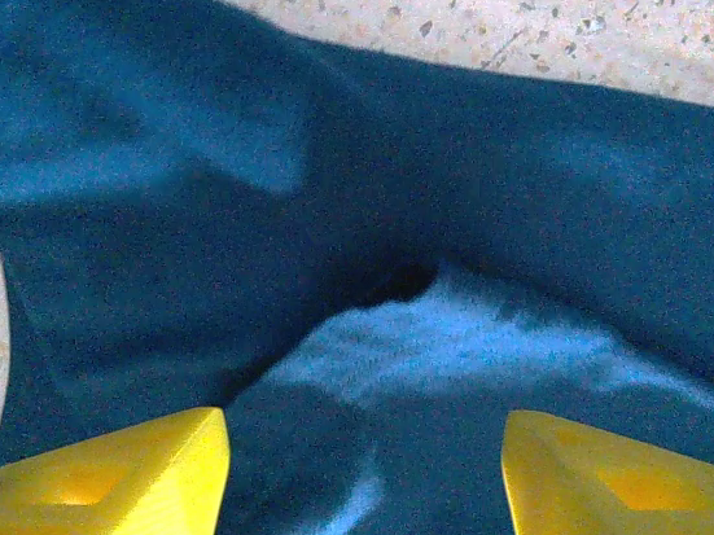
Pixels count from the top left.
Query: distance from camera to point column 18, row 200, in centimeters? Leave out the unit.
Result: 11.7
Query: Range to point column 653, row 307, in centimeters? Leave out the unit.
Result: 14.4
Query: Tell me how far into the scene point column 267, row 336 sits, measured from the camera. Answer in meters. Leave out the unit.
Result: 0.136
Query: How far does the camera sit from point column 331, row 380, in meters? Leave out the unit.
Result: 0.138
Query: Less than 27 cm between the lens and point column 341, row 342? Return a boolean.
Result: True
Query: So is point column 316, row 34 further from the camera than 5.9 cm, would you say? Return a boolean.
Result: True
